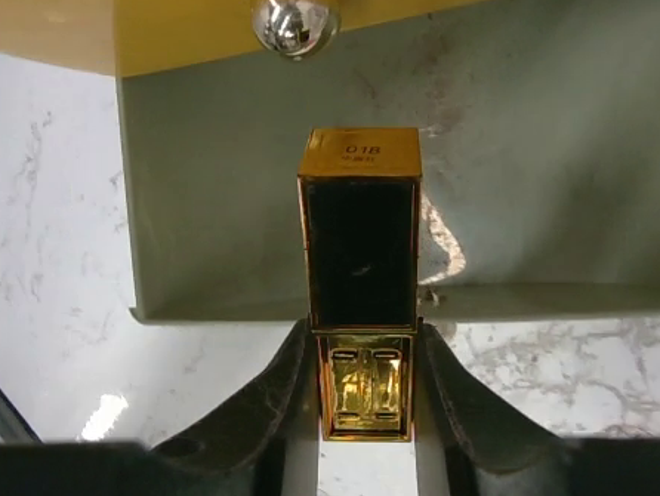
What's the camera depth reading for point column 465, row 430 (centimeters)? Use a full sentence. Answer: As far as I can tell, point column 465, row 430 is 8.0 cm from the camera.
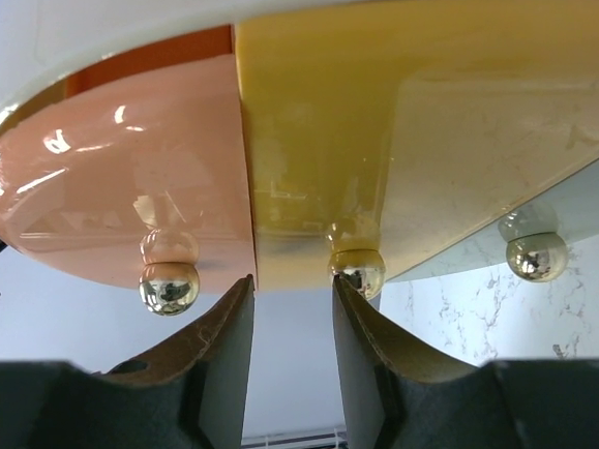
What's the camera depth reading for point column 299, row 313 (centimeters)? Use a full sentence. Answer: As far as I can tell, point column 299, row 313 is 66.8 cm from the camera.
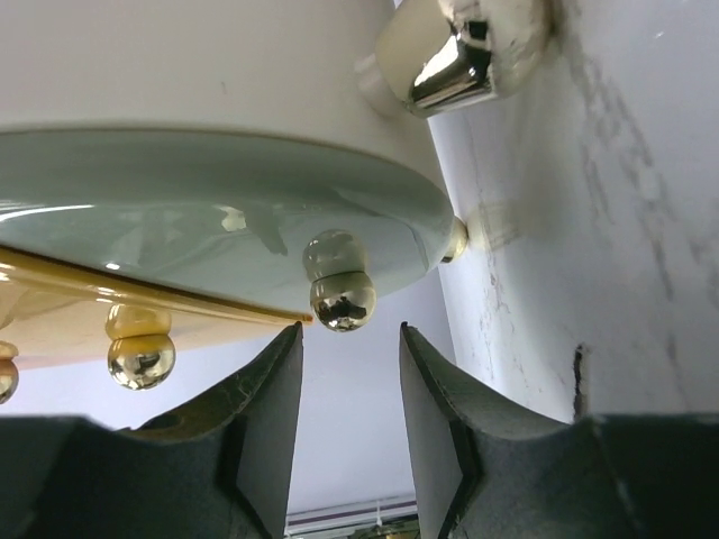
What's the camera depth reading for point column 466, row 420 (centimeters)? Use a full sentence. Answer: As far as I can tell, point column 466, row 420 is 7.0 cm from the camera.
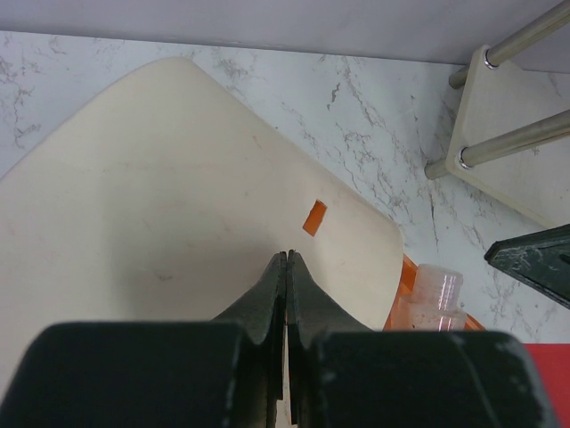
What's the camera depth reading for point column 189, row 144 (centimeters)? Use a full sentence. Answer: As far as I can tell, point column 189, row 144 is 15.4 cm from the camera.
